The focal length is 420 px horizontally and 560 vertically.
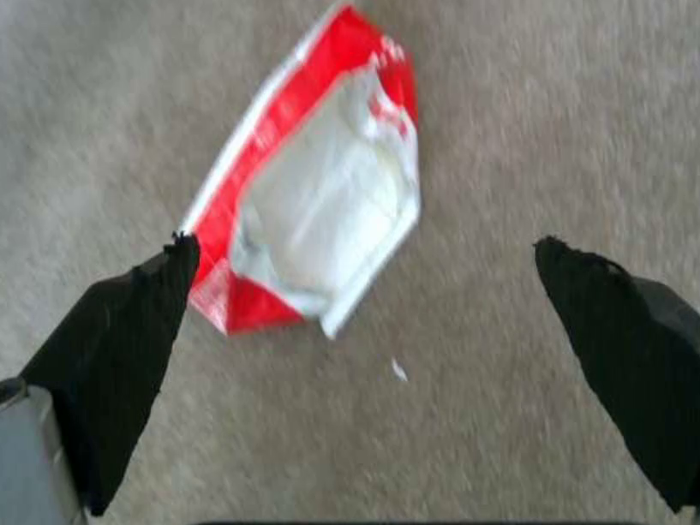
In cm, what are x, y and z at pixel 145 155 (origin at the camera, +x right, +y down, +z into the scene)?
(-12.9, -5.1, 25.8)

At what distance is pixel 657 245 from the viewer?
0.20 metres

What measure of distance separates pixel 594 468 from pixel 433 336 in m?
0.08

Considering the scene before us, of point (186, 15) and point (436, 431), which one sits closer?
point (436, 431)

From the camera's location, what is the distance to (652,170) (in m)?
0.21

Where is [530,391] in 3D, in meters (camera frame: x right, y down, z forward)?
(0.084, 0.045, 0.197)

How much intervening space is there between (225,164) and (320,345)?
0.09m

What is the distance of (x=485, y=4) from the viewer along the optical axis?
0.24m

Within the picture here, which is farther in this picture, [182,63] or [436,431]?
[182,63]

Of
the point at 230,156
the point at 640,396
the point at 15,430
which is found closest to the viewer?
the point at 15,430

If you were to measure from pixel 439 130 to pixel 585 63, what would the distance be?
8.2 cm

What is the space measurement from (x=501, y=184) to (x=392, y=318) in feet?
0.25

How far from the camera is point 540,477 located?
0.19m

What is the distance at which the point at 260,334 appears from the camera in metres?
0.22

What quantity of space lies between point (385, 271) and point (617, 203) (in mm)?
116

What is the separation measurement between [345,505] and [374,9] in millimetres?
209

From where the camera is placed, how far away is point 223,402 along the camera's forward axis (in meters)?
0.22

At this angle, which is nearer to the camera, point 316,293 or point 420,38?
point 316,293

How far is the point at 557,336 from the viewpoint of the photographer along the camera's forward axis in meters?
0.20

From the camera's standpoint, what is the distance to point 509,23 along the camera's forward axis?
23.7 centimetres

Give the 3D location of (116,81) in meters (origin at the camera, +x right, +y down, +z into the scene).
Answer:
(-0.157, -0.091, 0.273)

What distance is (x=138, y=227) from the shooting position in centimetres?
24.8

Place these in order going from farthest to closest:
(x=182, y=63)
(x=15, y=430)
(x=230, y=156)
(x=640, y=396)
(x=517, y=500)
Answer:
1. (x=182, y=63)
2. (x=230, y=156)
3. (x=517, y=500)
4. (x=640, y=396)
5. (x=15, y=430)
